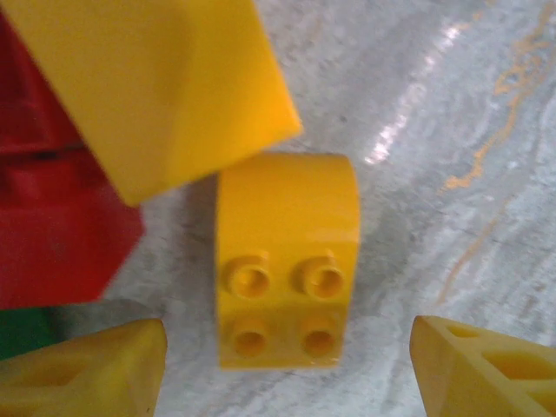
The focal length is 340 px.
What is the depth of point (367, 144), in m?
0.088
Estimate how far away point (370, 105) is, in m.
0.085
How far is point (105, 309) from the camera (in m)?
0.098
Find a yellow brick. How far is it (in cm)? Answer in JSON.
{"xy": [287, 269], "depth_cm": 7.5}
